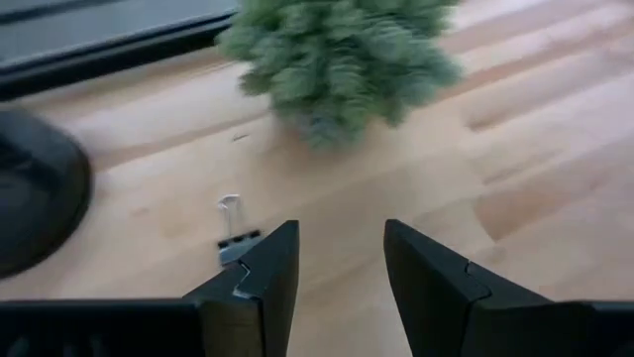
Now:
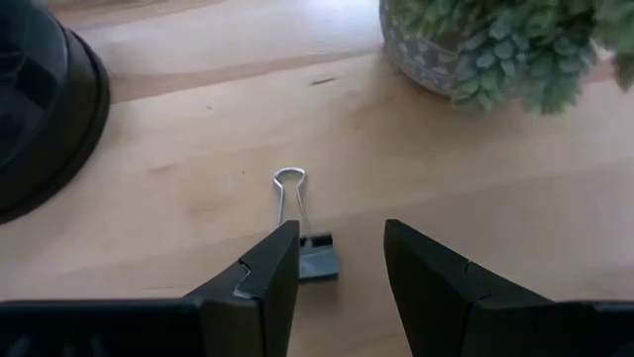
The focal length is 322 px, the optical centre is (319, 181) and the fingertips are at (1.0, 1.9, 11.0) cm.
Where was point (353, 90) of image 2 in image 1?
[259, 140]
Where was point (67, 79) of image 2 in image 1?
[63, 165]
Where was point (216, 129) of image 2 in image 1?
[173, 179]
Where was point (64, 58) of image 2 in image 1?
[61, 150]
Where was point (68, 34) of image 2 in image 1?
[57, 132]
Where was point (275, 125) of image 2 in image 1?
[214, 170]
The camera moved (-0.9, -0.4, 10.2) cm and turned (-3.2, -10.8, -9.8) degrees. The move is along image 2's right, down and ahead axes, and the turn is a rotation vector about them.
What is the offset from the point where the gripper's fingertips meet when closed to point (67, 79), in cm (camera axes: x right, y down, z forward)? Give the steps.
In image 1: (63, 165)
Lens distortion: small
Corrected for the turn = (63, 165) rotated by (3.2, 10.8, 9.8) degrees = (155, 116)
Parallax in x = 155 - 67 = 88 px
Pixels from centre = 155 - 319 = -164 px
Depth = (focal length × move right - pixels from centre × move ahead) / parallax = (322 × (-0.9) - (-164) × 10.2) / 88 = (-289.8 - (-1672.8)) / 88 = 1383 / 88 = 15.7 cm
Right of the camera = (x - centre x) × depth / focal length = (67 - 319) × 15.7 / 322 = -12.3 cm
Down from the camera = (y - centre y) × depth / focal length = (79 - 181) × 15.7 / 322 = -5.0 cm
From the fingertips = (right, down, depth) - fingertips = (-12.3, -5.0, 15.7) - (1.0, 1.9, 11.0) = (-13.3, -6.9, 4.7) cm
Is that point where the fingertips would close? no
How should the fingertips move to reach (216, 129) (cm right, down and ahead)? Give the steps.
In image 1: (173, 179)
Lens distortion: small
Corrected for the turn = (173, 179) rotated by (3.2, 10.8, 9.8) degrees = (244, 143)
Parallax in x = 244 - 216 = 28 px
Pixels from centre = 244 - 319 = -75 px
Depth = (focal length × move right - pixels from centre × move ahead) / parallax = (322 × (-0.9) - (-75) × 10.2) / 28 = (-289.8 - (-765)) / 28 = 475.2 / 28 = 17.0 cm
Right of the camera = (x - centre x) × depth / focal length = (216 - 319) × 17.0 / 322 = -5.4 cm
Down from the camera = (y - centre y) × depth / focal length = (129 - 181) × 17.0 / 322 = -2.7 cm
From the fingertips = (right, down, depth) - fingertips = (-5.4, -2.7, 17.0) - (1.0, 1.9, 11.0) = (-6.4, -4.6, 6.0) cm
Is that point where the fingertips would close? no
